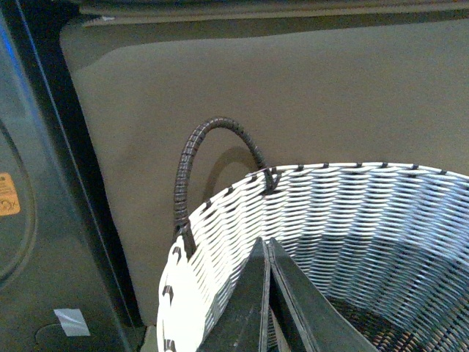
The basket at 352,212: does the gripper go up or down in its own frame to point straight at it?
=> In the gripper's own frame, pointing straight at the basket at 352,212 requires the gripper to move down.
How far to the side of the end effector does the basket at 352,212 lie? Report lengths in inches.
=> Should be 6.0 in right.
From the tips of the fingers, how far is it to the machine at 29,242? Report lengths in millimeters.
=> The gap is 427 mm.
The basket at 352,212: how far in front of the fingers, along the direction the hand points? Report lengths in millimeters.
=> Approximately 248 mm.
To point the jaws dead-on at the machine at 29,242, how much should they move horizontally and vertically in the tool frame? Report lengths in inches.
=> It's 11.6 in left and 8.2 in down in the gripper's frame.
